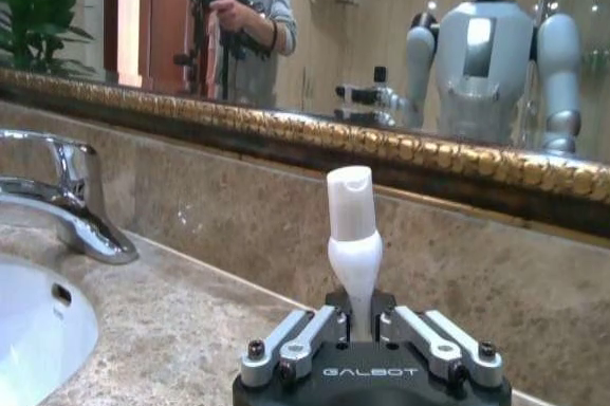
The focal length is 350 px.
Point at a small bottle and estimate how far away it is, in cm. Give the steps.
Position in the image: (355, 243)
Edge pixels: (329, 254), (382, 253)
Apparent size = sqrt((382 - 329)^2 + (254 - 253)^2) = 53 px
Physical size ≈ 3.2 cm
Depth = focal length * physical size / apparent size = 350 * 3.2 / 53 = 21.1 cm
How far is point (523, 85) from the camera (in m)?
1.051
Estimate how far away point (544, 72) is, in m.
1.015
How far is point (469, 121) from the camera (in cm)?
107.5
